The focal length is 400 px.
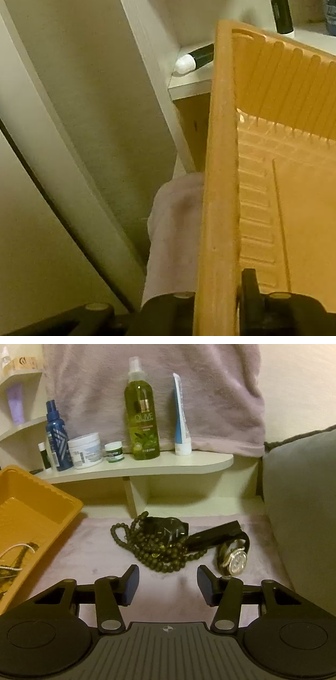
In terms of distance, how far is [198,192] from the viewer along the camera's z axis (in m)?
0.35

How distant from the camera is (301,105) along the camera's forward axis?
290 millimetres

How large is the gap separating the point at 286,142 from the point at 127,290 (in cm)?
42.3

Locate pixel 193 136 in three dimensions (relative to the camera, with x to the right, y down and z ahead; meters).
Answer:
(0.023, -0.030, 0.373)

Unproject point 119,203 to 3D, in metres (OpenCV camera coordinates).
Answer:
(-0.068, 0.049, 0.561)

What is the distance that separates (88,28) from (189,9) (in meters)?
0.11

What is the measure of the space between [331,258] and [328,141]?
0.12 metres

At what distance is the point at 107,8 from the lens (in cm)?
39.8

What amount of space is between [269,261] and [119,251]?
0.39 metres

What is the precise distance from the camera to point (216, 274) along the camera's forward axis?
4.20 inches

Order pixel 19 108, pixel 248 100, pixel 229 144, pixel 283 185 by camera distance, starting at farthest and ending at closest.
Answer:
pixel 19 108
pixel 248 100
pixel 283 185
pixel 229 144

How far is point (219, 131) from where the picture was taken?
162mm

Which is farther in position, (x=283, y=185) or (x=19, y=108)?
(x=19, y=108)

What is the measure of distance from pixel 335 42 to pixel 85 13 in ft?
0.84

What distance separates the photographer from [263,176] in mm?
242

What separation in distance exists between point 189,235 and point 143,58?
0.488 feet

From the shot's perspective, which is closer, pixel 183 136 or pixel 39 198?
pixel 183 136

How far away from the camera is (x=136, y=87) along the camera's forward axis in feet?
1.48

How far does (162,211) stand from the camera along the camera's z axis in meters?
0.36

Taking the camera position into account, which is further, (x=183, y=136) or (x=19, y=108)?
(x=19, y=108)

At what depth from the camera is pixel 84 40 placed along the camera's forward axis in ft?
1.39

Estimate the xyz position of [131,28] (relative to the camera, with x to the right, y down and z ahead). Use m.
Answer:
(-0.031, -0.110, 0.307)

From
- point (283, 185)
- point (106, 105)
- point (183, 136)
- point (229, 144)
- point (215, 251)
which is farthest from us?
point (106, 105)
